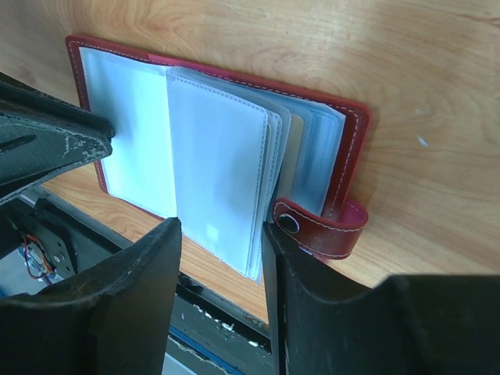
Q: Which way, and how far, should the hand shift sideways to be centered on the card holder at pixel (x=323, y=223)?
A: Close to 40mm right.
